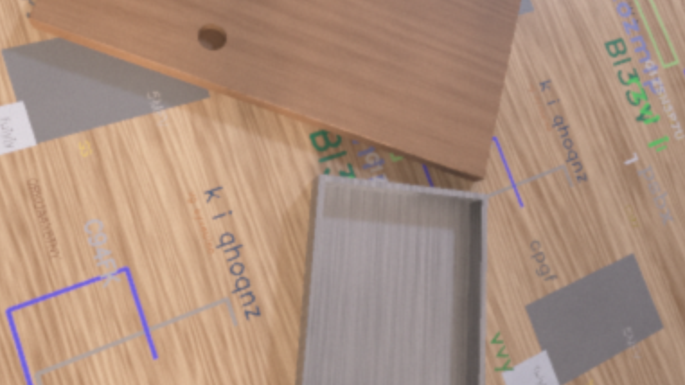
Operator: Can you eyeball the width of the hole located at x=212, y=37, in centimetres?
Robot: 1.2 cm
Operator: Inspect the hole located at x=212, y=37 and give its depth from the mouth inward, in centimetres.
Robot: 0.5 cm
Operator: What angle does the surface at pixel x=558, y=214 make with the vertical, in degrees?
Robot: 90°
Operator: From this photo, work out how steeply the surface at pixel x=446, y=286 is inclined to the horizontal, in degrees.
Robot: 0°
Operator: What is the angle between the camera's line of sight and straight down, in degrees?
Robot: 17°
